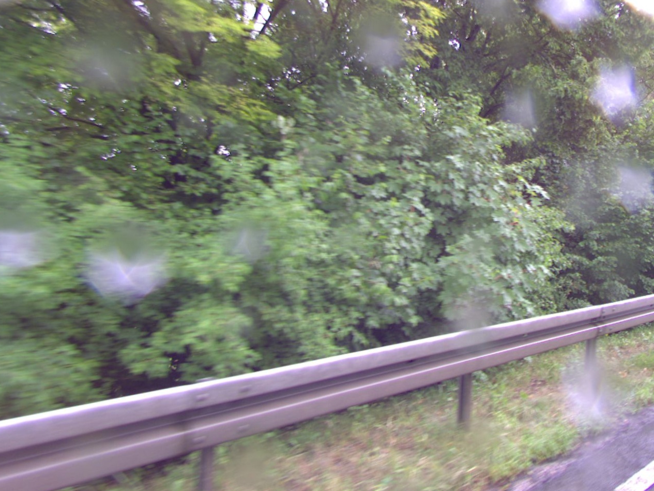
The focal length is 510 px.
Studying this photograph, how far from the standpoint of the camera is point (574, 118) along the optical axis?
28.6 feet

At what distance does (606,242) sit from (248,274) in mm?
7341

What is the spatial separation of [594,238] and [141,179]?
7223 mm

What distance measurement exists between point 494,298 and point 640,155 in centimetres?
633

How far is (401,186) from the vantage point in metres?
5.68

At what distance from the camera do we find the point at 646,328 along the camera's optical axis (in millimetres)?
8419

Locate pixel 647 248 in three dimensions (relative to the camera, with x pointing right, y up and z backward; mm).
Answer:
(5553, -50, -8475)

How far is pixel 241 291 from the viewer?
3883mm

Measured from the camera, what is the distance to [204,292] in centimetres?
385

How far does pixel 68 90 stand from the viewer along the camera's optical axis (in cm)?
527

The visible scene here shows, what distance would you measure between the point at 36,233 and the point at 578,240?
842 cm

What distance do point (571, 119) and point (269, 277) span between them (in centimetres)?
731

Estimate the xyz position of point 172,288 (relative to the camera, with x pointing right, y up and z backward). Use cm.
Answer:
(-113, -30, -389)

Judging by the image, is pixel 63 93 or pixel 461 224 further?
pixel 461 224

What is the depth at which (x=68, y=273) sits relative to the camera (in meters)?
3.68

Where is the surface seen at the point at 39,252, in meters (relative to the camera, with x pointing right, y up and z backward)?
(-1.84, -0.04, -3.47)

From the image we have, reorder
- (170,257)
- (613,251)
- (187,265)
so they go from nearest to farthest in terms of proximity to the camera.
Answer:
(187,265), (170,257), (613,251)

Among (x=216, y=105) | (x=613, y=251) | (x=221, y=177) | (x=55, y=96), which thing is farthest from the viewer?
(x=613, y=251)

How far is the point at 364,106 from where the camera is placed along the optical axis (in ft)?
15.1

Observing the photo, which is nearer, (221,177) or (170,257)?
(170,257)

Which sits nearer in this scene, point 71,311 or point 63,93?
point 71,311

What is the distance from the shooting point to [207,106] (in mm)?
7946

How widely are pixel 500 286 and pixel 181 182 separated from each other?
3.65 meters
